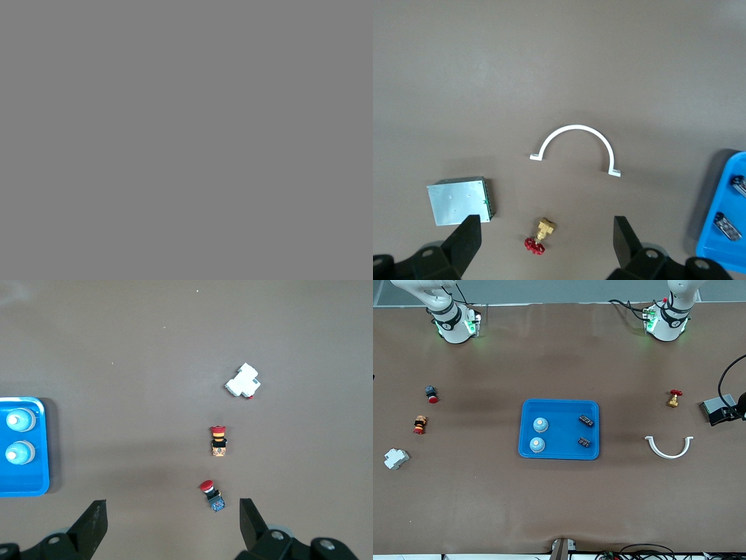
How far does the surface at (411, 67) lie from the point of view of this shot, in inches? about 19.5in
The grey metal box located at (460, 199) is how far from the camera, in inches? about 19.8in
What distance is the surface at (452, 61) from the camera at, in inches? about 19.2in
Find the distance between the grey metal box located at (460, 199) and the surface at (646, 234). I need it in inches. about 17.1in
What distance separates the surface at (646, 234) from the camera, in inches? about 20.8in
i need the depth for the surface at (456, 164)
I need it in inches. about 20.8in
